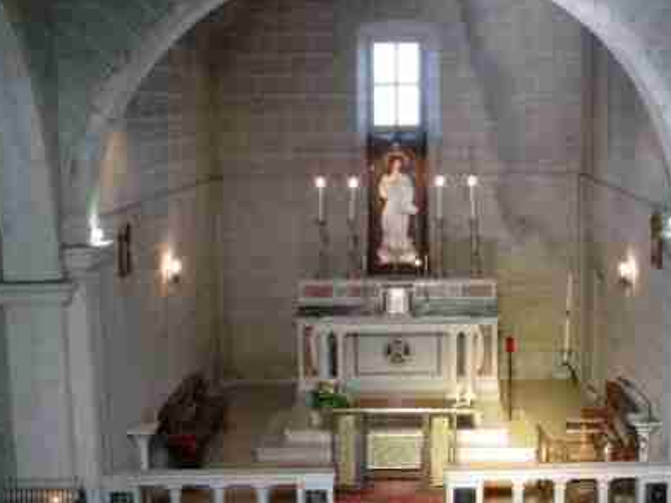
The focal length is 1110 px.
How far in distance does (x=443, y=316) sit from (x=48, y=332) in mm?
5056

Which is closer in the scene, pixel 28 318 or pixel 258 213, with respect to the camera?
pixel 28 318

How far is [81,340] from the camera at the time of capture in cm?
872

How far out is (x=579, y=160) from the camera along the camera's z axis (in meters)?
14.7

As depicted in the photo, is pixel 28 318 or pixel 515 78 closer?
pixel 28 318

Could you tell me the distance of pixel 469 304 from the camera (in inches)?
505

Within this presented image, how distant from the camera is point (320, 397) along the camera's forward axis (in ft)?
37.3

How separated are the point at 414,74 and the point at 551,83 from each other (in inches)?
72.2

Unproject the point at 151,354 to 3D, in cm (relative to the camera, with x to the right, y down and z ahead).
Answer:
(-184, 104, 1122)

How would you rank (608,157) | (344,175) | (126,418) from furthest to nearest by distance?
(344,175) > (608,157) > (126,418)

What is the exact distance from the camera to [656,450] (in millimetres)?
9451

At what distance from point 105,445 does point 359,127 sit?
7074 millimetres

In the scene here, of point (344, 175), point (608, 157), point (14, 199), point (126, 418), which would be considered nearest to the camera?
point (14, 199)

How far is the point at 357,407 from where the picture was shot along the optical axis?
11652 mm

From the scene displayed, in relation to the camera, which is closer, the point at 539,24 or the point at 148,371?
the point at 148,371

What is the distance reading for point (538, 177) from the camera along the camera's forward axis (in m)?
14.8

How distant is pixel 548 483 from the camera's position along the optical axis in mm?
9569

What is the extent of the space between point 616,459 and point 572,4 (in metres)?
4.28

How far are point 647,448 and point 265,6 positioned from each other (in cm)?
819

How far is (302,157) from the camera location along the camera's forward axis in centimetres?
1506

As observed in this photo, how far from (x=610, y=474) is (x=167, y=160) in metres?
5.84

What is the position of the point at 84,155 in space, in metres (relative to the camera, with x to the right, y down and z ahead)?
(-1.88, -0.72, 8.46)

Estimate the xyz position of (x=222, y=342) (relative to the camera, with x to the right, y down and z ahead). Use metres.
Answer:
(-1.55, 1.25, 15.24)
